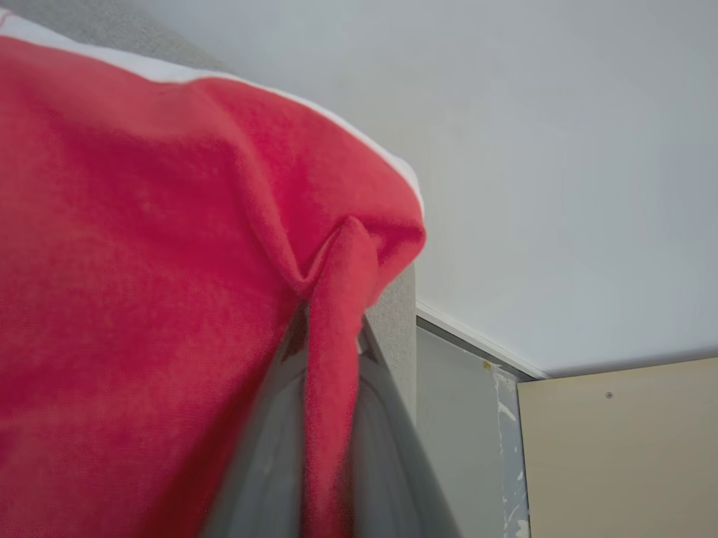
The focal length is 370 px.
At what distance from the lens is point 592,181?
395 millimetres

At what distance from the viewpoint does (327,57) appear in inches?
12.83

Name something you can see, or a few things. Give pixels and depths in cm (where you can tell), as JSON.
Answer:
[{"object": "pale wall", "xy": [611, 149], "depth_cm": 36.4}, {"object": "beige panel", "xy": [669, 447]}]

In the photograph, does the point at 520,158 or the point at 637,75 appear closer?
the point at 637,75

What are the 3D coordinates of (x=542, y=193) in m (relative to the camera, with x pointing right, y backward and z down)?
(0.202, -0.417, -0.082)

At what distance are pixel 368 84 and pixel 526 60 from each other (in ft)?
0.432

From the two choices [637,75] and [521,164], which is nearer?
[637,75]

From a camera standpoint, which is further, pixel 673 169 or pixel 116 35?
pixel 673 169

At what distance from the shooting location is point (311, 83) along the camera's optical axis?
344mm

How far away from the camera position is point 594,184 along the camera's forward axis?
1.309 ft

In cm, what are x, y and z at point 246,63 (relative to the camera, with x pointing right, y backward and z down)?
(-10.0, -33.3, -18.3)

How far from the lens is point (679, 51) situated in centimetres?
29.0

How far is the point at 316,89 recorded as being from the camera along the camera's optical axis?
13.71 inches

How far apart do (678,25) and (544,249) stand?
25.8 centimetres

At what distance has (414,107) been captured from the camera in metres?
0.354

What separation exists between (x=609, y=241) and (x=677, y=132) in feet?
0.491

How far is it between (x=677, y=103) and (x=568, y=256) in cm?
21.0

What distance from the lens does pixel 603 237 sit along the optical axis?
0.455 metres
